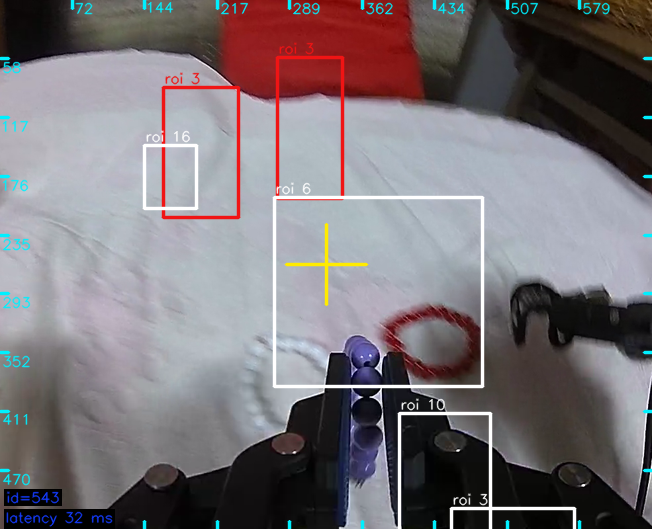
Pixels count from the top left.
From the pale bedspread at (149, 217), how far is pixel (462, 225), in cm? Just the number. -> 28.0
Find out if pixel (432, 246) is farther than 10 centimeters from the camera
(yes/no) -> Yes.
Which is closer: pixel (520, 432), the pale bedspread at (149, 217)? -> pixel (520, 432)
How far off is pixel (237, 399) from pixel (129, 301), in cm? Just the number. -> 10.3
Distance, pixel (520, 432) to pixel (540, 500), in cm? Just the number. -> 17.6
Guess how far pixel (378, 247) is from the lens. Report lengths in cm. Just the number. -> 32.2
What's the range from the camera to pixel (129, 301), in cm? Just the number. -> 25.3
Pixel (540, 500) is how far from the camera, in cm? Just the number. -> 6.0
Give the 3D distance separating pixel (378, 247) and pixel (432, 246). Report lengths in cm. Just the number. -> 4.7
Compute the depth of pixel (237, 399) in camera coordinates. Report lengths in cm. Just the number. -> 21.9
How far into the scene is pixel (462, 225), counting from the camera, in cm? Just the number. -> 35.7
